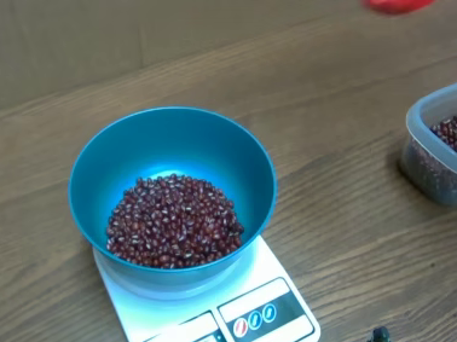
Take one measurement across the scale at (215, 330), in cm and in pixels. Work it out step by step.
Physical span ≈ 15.1 cm
Edge pixels: (127, 337), (284, 271)
Span in the image = √((284 − 127)² + (337 − 271)²) = 170 px
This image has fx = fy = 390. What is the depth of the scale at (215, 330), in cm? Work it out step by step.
Depth = focal length × physical span ÷ span in the image = 390 × 15.1 ÷ 170 = 34.6 cm
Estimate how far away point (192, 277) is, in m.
0.30
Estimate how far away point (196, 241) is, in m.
0.34
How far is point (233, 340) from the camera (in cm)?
32.8
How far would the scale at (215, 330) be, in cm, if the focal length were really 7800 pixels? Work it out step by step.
Depth = focal length × physical span ÷ span in the image = 7800 × 15.1 ÷ 170 = 692.8 cm
